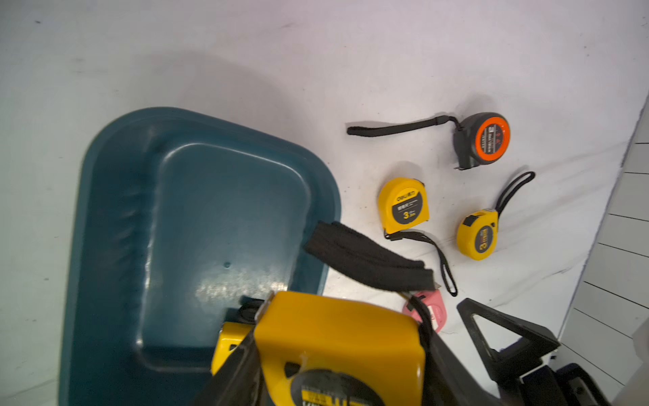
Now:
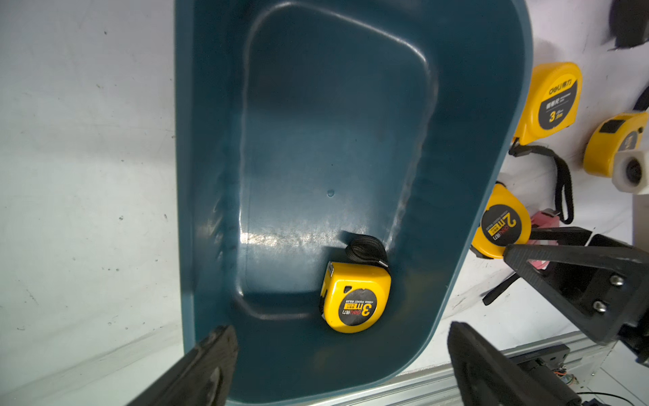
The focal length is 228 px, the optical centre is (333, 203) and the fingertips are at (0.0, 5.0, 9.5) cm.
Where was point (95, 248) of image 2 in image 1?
[20, 302]
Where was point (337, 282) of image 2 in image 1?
[222, 341]
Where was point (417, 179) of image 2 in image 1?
[300, 256]
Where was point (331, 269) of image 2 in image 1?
[220, 329]
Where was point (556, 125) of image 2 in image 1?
[411, 220]
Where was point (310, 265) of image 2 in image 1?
[208, 323]
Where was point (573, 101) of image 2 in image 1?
[422, 205]
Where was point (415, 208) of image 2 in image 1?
[299, 281]
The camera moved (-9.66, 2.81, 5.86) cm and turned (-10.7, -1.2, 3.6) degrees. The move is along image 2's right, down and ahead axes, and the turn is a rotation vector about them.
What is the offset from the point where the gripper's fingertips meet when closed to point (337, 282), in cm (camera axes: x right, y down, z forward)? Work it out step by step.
Same point in image 1: (222, 341)
Lens distortion: small
Corrected for the turn = (222, 341) rotated by (10.7, 1.2, -3.6) degrees = (244, 293)
Shift in x = 244 - 337 = -93 px
Pixels from centre = 244 - 333 = -89 px
Depth = (focal length · move right - pixels from centre · move ahead) / shift = (228 · (-9.66) - (-89) · 5.86) / (-93) = (-2202.48 - (-521.54)) / (-93) = -1680.94 / (-93) = 18.1 cm
Right of the camera ≈ 0.3 cm
Down from the camera ≈ 5.9 cm
Offset = (right, down, depth) - fingertips = (0.3, 5.9, 18.1) - (0.0, 5.0, 9.5) = (0.3, 0.9, 8.6) cm
Would closing now pinch that exact spot? no
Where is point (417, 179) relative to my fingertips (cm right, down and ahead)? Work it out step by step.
Same point in image 1: (300, 256)
Lens distortion: small
Corrected for the turn = (300, 256) rotated by (10.7, 1.2, -3.6) degrees = (308, 214)
Shift in x = 308 - 417 = -109 px
Pixels from centre = 308 - 333 = -25 px
Depth = (focal length · move right - pixels from centre · move ahead) / shift = (228 · (-9.66) - (-25) · 5.86) / (-109) = (-2202.48 - (-146.5)) / (-109) = -2055.98 / (-109) = 18.9 cm
Right of the camera ≈ 6.9 cm
Down from the camera ≈ -1.8 cm
Offset = (right, down, depth) - fingertips = (6.9, -1.8, 18.9) - (0.0, 5.0, 9.5) = (6.9, -6.8, 9.4) cm
Would closing now pinch that exact spot? no
